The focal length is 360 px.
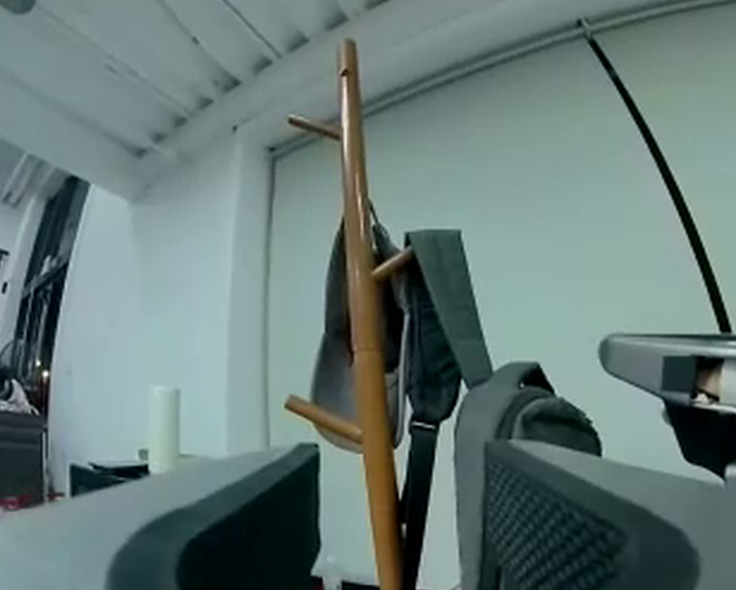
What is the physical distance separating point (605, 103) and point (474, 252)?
31.89 inches

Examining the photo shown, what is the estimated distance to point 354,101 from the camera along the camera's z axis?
1.587 feet

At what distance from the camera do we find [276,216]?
1.859 m

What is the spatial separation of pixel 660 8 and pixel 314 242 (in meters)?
1.996

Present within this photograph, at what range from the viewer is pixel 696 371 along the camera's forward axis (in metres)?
0.141

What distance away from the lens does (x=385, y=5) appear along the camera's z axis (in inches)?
56.74

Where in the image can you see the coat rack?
[369, 459]

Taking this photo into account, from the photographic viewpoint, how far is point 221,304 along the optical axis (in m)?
1.598

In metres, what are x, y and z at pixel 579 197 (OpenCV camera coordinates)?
(0.748, -0.344, 1.125)

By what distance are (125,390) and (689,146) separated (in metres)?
2.953

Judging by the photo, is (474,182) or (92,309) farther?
(92,309)

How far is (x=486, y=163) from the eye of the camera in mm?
1335

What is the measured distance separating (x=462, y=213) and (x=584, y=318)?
0.598 meters

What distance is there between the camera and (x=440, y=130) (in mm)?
1478

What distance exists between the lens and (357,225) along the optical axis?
0.424 m

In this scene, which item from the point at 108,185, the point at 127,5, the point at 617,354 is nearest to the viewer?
the point at 617,354

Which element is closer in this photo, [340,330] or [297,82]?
[340,330]

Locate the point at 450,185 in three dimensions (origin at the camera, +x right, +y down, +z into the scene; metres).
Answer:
(0.332, -0.447, 1.394)
